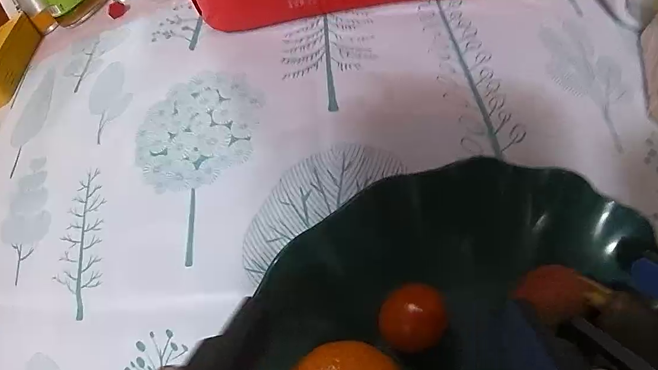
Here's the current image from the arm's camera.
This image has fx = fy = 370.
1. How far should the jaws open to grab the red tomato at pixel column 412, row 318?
2.6 centimeters.
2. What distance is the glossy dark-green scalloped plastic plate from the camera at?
16.1 centimeters.
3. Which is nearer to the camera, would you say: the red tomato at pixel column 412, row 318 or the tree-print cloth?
The red tomato.
